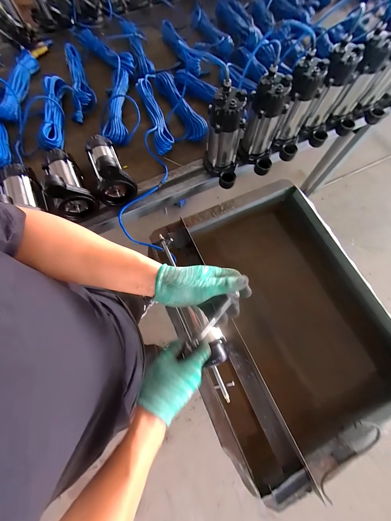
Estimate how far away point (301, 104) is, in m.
0.58
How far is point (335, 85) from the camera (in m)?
0.60
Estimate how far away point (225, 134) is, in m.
0.54
